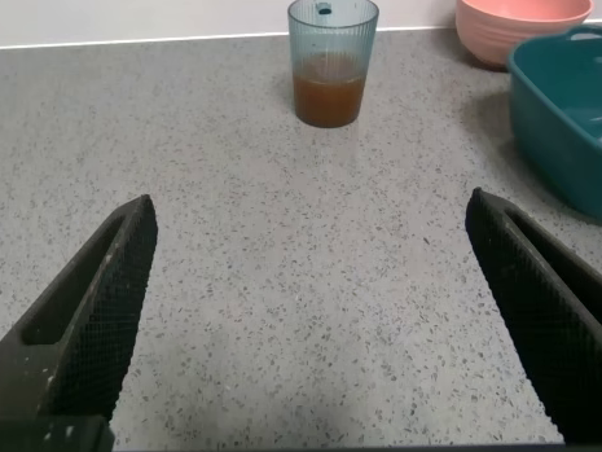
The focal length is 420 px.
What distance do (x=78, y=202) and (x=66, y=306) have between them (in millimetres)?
323

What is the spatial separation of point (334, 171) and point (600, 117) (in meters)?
0.282

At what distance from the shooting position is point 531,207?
364 mm

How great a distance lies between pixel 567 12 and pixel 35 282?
0.628 metres

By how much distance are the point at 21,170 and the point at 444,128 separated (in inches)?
16.93

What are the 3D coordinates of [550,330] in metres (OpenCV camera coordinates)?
(0.051, 0.021, 0.088)

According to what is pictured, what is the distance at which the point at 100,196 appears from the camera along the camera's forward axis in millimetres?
370

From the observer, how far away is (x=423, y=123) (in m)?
0.452

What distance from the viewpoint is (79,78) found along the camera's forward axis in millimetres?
522

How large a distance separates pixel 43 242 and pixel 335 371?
25.5 cm

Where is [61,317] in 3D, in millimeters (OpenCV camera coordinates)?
(-47, 18, 79)

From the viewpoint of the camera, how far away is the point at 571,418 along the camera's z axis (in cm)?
8.2

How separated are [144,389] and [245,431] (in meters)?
0.068

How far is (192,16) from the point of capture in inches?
22.82

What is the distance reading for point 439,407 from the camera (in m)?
0.248

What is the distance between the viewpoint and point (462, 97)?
1.601 feet

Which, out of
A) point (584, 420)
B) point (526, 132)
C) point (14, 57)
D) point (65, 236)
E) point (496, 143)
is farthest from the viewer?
point (14, 57)

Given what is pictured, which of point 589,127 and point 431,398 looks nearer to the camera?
point 431,398

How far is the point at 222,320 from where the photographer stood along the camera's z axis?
0.285 metres

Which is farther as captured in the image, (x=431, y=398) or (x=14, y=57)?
(x=14, y=57)

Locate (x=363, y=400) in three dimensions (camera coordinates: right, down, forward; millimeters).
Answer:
(36, 104, 250)

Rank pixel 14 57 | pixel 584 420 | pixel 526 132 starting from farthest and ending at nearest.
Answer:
pixel 14 57, pixel 526 132, pixel 584 420

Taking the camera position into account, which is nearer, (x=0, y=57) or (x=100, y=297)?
(x=100, y=297)
